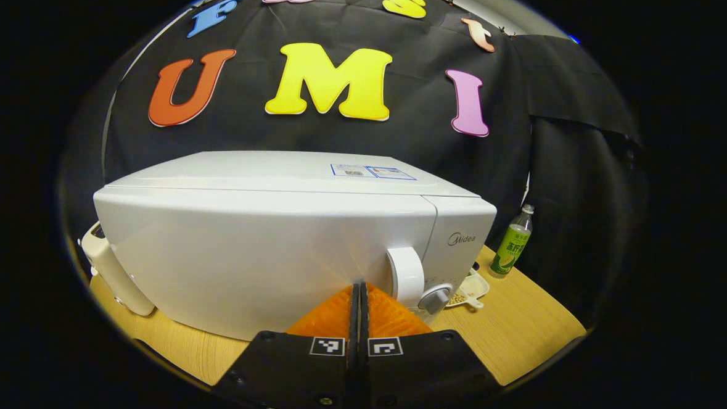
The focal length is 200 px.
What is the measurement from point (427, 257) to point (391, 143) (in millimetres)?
476

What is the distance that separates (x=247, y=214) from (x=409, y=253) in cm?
10.6

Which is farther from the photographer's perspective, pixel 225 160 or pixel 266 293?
pixel 225 160

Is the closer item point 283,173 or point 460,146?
point 283,173

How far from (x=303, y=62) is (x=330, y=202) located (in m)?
0.563

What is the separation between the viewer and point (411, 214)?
0.121 m

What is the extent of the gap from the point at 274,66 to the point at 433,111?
1.659ft

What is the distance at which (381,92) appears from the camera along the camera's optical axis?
49.2 centimetres

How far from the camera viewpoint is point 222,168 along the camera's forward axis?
6.04 inches

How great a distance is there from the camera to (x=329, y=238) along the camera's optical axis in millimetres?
114

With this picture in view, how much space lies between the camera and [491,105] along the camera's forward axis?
528 millimetres

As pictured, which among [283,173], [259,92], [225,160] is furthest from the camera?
[259,92]

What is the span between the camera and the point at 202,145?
380 millimetres

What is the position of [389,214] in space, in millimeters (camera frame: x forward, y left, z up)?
(118, -16, -7)

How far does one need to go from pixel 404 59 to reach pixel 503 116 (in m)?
0.432

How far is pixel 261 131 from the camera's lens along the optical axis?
1.450 ft

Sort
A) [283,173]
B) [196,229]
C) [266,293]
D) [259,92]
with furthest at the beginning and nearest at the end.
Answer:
1. [259,92]
2. [283,173]
3. [266,293]
4. [196,229]

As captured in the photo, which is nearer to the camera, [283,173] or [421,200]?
[421,200]

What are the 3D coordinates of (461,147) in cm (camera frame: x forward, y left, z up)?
(57.5, -32.7, 21.4)

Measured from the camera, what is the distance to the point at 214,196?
3.80 inches

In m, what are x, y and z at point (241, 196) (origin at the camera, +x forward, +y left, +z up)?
(0.102, 0.074, 0.005)

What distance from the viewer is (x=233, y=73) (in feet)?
1.113

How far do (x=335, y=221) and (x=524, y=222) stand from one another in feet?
1.355
